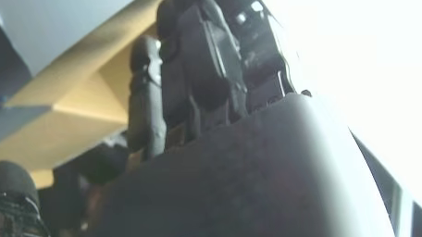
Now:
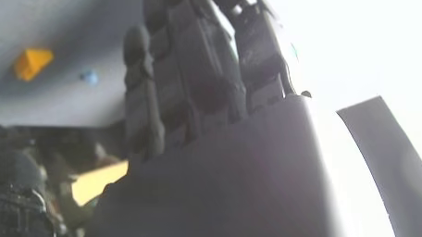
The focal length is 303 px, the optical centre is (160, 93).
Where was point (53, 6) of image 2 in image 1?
out of view
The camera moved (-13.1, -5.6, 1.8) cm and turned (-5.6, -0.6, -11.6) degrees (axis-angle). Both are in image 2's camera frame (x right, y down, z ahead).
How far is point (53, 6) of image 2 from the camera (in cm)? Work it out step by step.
Same point in image 1: out of view, so can't triangulate
Estimated depth ~ 28.3 cm
